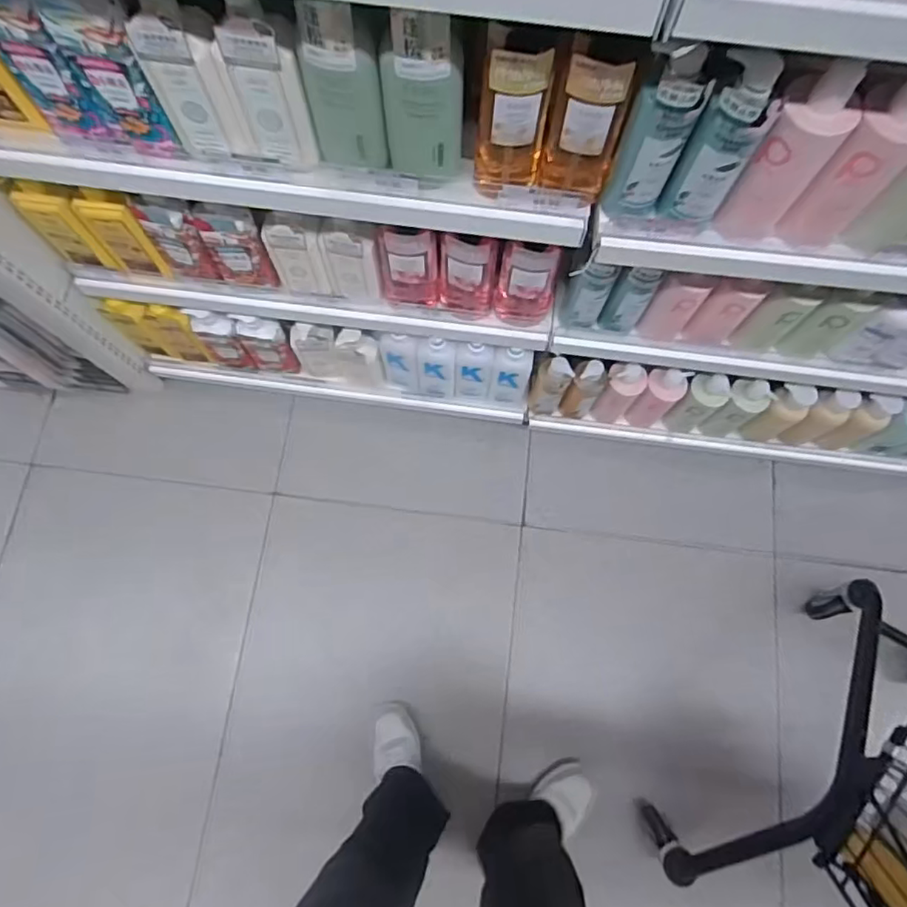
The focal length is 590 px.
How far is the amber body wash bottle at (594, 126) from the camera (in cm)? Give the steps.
Edge pixels: (608, 36), (567, 193)
Real span ≈ 18.7 cm
Span in pixels = √((608 − 567)² + (193 − 36)²) = 162 px
Distance from the camera = focal length × real span / span in pixels = 590 × 18.7 / 162 = 68.1 cm
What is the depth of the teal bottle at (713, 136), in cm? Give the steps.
Edge pixels: (767, 50), (688, 222)
Real span ≈ 20.9 cm
Span in pixels = √((767 − 688)² + (222 − 50)²) = 189 px
Distance from the camera = focal length × real span / span in pixels = 590 × 20.9 / 189 = 65.2 cm
